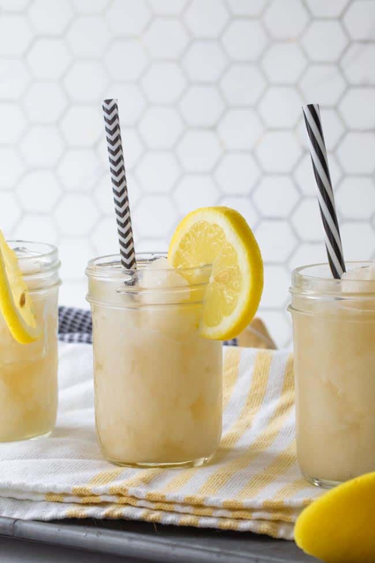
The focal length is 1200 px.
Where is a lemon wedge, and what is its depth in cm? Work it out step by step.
Position in the image: (228, 267)
Edge pixels: (206, 208), (238, 334)
Size in the image = √((238 − 206)² + (334 − 208)²) = 130 px
Actual size ≈ 6.3 cm
Distance = focal length × actual size / size in the image = 1200 × 6.3 / 130 = 58.2 cm
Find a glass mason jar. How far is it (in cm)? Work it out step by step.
Position in the image: (153, 364)
Edge pixels: (138, 255), (169, 465)
Size in the image = √((169 − 138)² + (465 − 255)²) = 212 px
Actual size ≈ 10.4 cm
Distance = focal length × actual size / size in the image = 1200 × 10.4 / 212 = 58.9 cm
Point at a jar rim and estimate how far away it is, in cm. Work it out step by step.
Position in the image: (141, 258)
Edge pixels: (87, 265), (212, 267)
Size in the image = √((212 − 87)² + (267 − 265)²) = 125 px
Actual size ≈ 6.3 cm
Distance = focal length × actual size / size in the image = 1200 × 6.3 / 125 = 60.5 cm
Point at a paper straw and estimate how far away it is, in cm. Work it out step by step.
Position in the image: (325, 188)
Edge pixels: (309, 103), (338, 278)
Size in the image = √((338 − 309)² + (278 − 103)²) = 177 px
Actual size ≈ 8.2 cm
Distance = focal length × actual size / size in the image = 1200 × 8.2 / 177 = 55.6 cm
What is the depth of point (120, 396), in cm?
59.5
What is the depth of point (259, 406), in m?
0.69
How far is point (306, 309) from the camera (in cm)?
55.9
